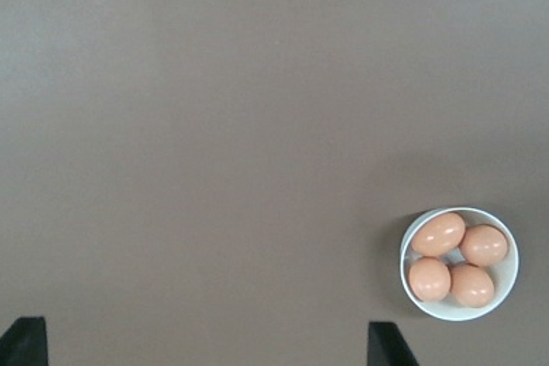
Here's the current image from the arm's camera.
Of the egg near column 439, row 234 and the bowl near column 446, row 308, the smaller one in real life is the egg.
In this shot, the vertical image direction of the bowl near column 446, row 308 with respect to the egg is down.
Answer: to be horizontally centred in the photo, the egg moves left.
